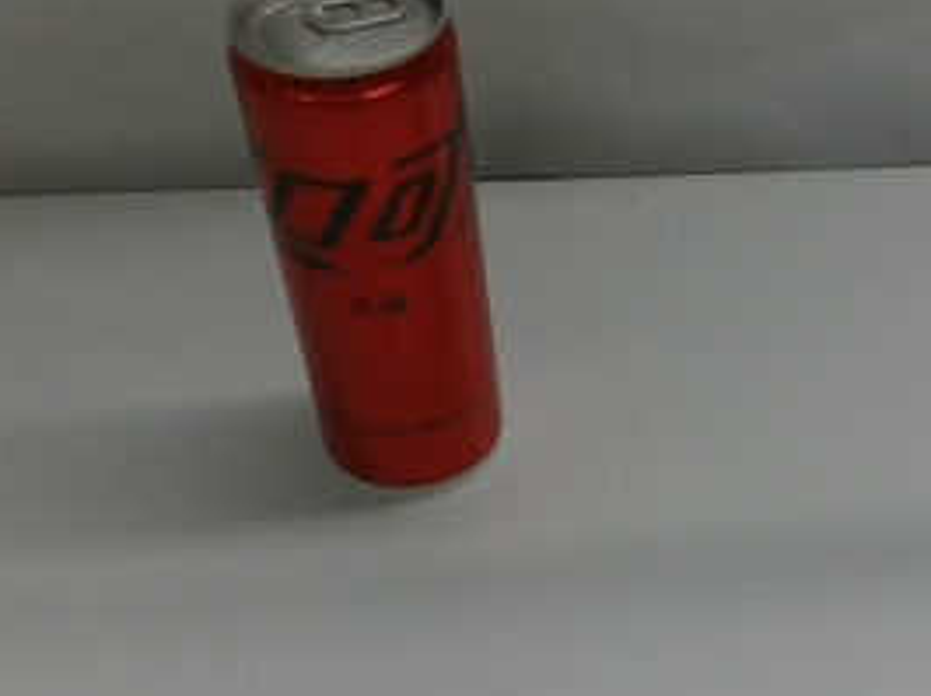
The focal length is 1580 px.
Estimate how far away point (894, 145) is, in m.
0.643
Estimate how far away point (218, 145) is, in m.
0.611
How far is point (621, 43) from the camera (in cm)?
59.4
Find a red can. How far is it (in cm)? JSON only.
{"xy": [344, 33], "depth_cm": 38.9}
